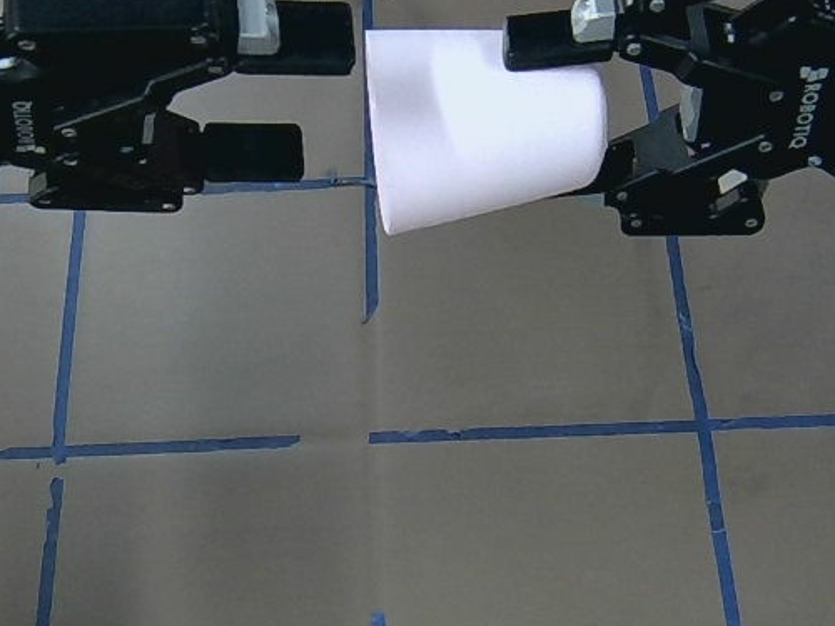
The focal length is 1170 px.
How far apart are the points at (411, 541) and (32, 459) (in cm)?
29.8
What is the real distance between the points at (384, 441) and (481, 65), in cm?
47.8
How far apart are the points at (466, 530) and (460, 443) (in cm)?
6.8
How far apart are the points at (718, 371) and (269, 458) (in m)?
0.351
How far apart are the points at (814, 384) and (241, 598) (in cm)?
45.7
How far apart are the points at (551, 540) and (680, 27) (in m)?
0.478
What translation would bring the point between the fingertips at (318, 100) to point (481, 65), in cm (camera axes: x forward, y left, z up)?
0.9, -5.9, 1.5
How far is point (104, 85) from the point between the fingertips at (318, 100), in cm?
8.0
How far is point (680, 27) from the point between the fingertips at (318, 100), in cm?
13.1
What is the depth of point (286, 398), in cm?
90.3
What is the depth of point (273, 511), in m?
0.863
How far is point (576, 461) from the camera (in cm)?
86.6
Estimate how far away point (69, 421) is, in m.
0.905
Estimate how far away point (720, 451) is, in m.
0.864
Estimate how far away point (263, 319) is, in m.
0.937
